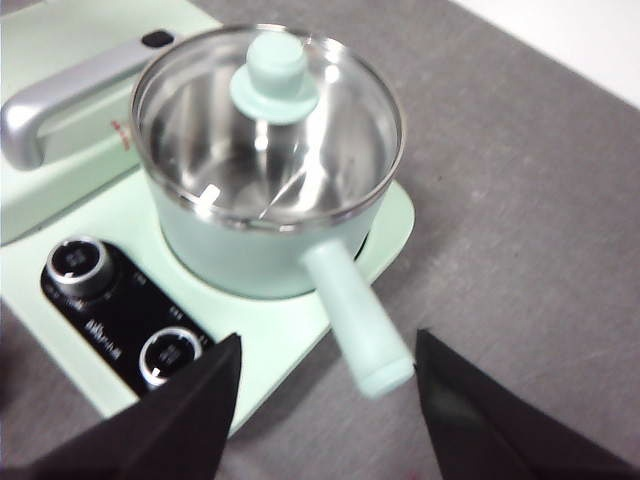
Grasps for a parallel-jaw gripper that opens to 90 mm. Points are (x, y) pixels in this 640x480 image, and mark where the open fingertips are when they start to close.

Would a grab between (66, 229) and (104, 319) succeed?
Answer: Yes

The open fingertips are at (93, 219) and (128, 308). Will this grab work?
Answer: No

